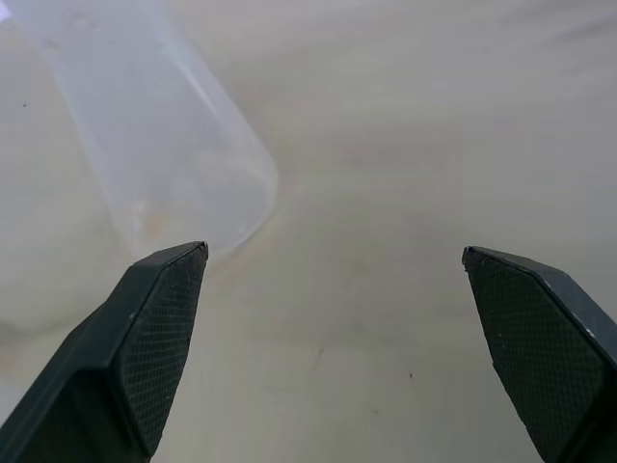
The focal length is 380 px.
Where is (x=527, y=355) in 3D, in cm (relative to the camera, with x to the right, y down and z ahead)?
(4.3, 2.4, 7.3)

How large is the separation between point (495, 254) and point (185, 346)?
0.075m

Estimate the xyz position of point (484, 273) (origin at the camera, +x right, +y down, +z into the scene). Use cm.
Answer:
(4.3, 1.0, 9.2)

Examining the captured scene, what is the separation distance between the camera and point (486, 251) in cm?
9.5

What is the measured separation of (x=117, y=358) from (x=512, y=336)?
0.075 meters

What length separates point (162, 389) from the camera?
0.071 m

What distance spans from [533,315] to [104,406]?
0.251ft

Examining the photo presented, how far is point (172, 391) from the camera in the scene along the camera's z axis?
0.075 meters

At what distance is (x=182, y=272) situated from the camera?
8.3cm

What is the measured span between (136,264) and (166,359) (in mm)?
20

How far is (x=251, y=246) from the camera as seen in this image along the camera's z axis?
0.163m

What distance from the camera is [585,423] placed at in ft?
0.196

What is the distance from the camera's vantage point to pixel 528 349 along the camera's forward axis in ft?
0.239

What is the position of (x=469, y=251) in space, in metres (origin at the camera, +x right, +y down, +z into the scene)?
(0.043, 0.005, 0.101)

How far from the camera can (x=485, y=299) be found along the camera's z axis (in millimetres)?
91

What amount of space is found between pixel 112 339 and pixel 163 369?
1.6cm

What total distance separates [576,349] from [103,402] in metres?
0.076

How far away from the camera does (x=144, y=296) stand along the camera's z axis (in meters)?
0.066
